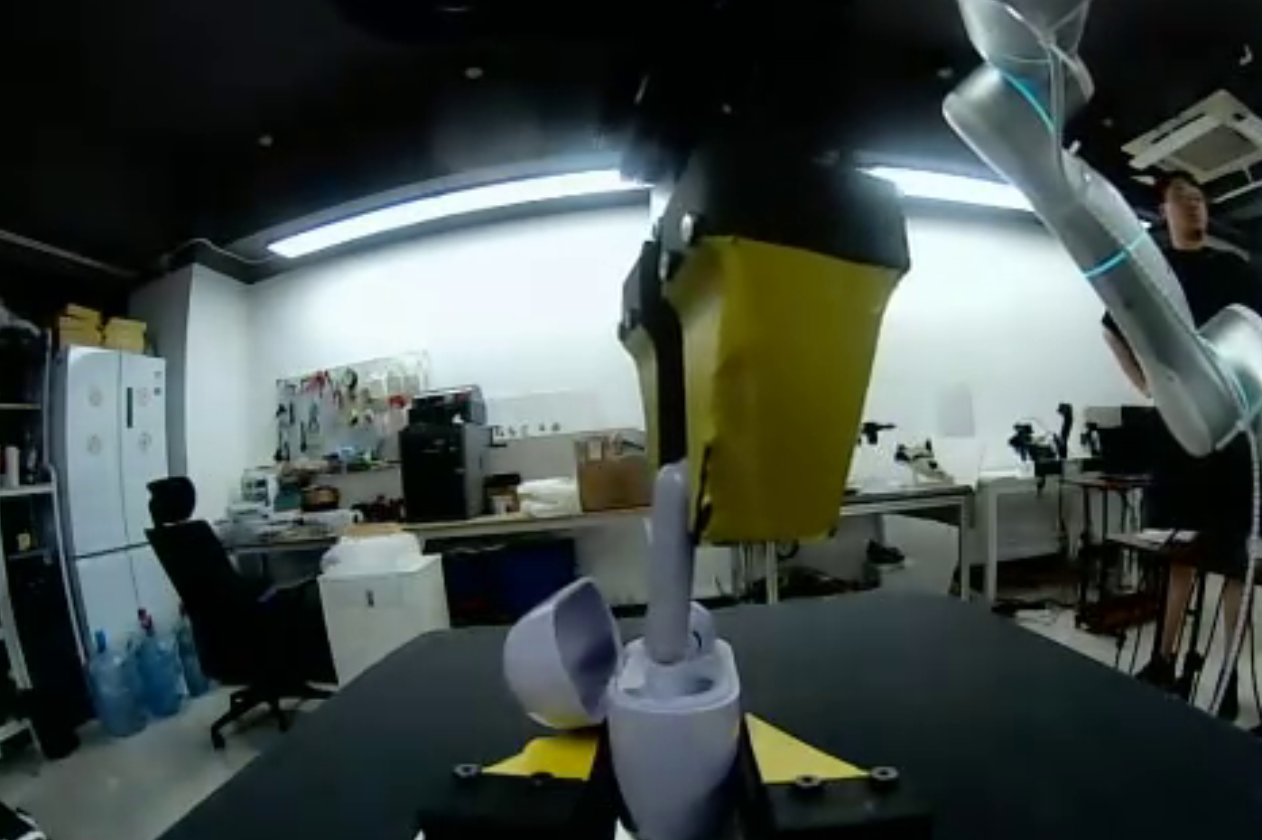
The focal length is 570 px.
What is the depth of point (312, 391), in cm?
301.7
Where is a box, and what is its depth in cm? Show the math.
Location: (618, 475)
Endpoints: (612, 434), (618, 507)
Apparent size = √((618 - 612)² + (507 - 434)²) = 73 px
Physical size ≈ 32.0 cm
Distance = focal length × physical size / apparent size = 570 × 32.0 / 73 = 249.9 cm
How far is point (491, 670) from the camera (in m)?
0.535
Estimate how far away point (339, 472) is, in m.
2.996
